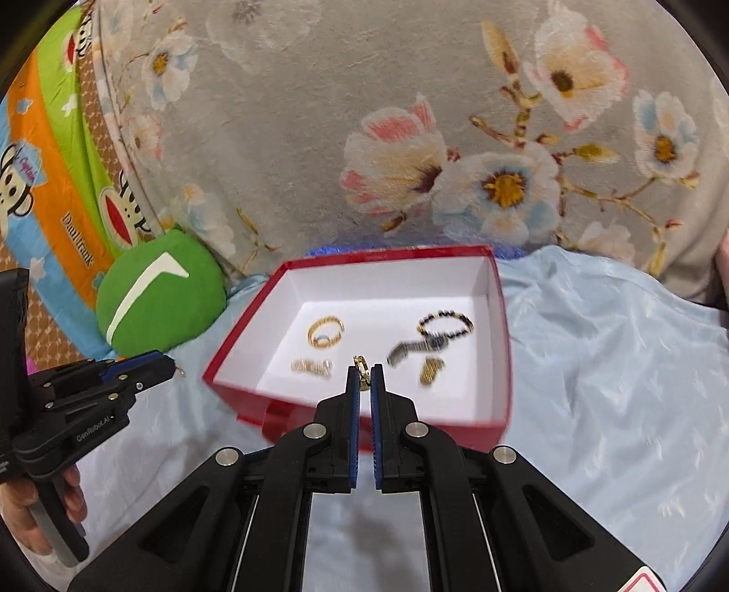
**How far away does the surface at (303, 302) sit from the point where this was shot, in cm? Round it. Spell it out.**
Fifty centimetres.

**How do the surface at (394, 359) and the surface at (140, 267) compare, which is closer to the camera?**
The surface at (394, 359).

**closer one? the surface at (494, 227) / the surface at (325, 232)**
The surface at (494, 227).

